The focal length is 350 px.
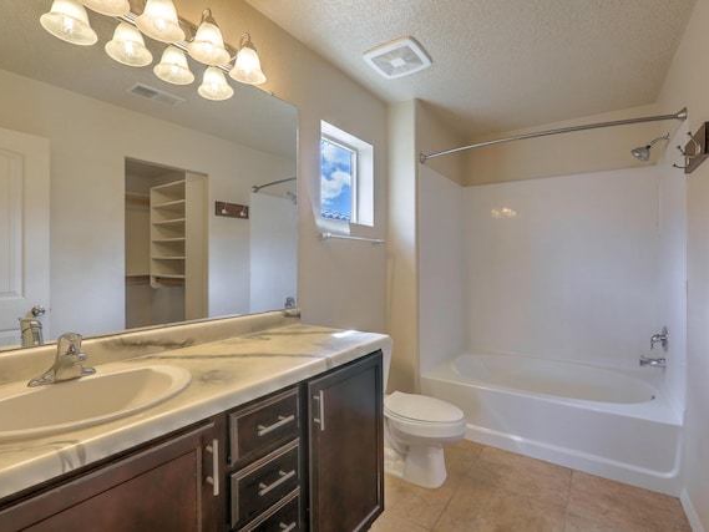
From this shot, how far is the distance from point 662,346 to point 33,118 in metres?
3.55

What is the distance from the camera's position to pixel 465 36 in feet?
6.03

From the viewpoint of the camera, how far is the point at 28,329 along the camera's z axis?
1.02 meters

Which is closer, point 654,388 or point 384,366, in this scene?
point 384,366

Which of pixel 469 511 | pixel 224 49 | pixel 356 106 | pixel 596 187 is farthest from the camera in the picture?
pixel 596 187

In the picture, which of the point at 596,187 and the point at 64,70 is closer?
the point at 64,70

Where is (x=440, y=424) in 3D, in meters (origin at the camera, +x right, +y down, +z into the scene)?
(0.45, 0.83, 1.85)

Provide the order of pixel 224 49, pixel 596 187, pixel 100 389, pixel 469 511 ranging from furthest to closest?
pixel 596 187 > pixel 469 511 > pixel 224 49 > pixel 100 389

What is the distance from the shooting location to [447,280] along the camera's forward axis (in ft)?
10.00

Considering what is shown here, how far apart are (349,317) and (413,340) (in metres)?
0.58

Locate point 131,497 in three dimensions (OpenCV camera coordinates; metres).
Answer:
(-0.46, 0.47, 0.72)

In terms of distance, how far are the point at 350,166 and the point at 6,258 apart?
1.84 m

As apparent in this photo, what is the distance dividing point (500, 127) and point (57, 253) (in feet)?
10.5

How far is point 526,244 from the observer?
3.12 m

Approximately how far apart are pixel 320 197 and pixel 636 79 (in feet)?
7.14

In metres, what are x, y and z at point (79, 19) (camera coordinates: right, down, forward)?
(-0.86, -0.77, 1.10)

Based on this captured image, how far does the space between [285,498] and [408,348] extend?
159 centimetres

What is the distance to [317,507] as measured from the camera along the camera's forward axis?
119 centimetres

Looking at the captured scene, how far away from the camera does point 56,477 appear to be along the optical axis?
2.02ft

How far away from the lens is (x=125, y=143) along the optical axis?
124cm

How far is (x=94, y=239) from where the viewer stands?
3.82 feet

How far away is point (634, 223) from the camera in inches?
107

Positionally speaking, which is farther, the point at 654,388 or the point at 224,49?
the point at 654,388
